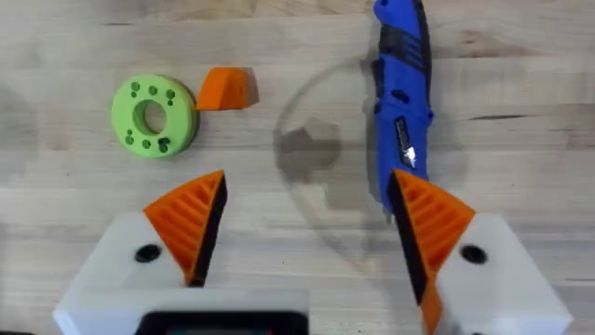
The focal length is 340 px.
Along the camera's viewing axis, point (27, 284) is 444 mm out.
In camera coordinates, point (80, 41) has a depth of 373 mm.
The estimated distance from point (33, 179) to point (41, 19) is 185 mm.
Point (33, 179) sits deeper in the scene than point (300, 95), by 56 mm.
